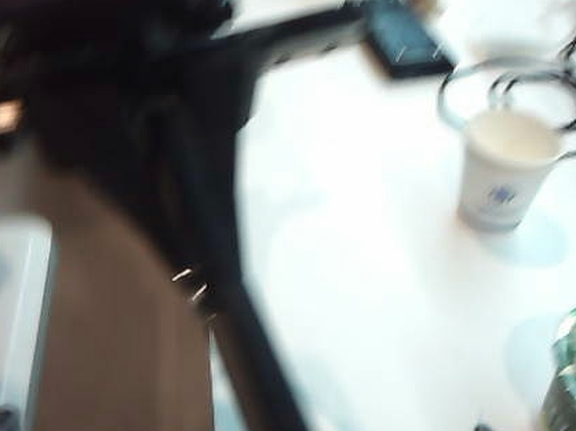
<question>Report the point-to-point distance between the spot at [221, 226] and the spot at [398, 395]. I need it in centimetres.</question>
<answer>28.6 centimetres</answer>
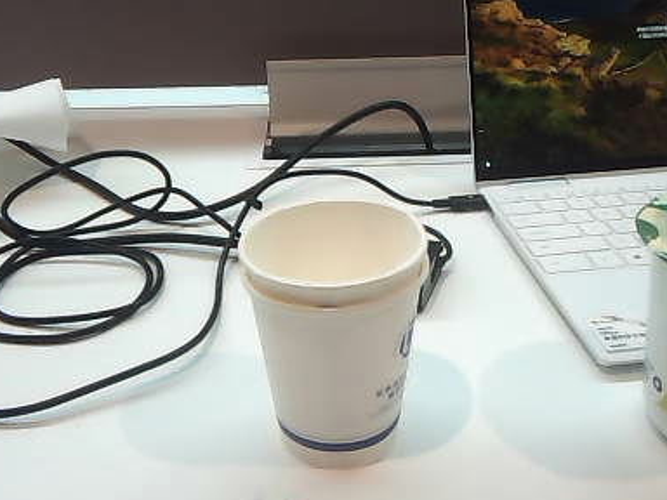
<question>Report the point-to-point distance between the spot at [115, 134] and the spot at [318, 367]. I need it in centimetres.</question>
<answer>45.2 centimetres</answer>
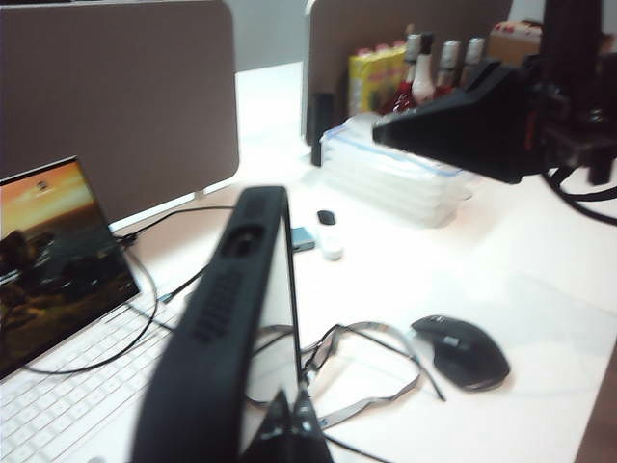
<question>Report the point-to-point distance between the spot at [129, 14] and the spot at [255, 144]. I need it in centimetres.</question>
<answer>51.8 centimetres</answer>
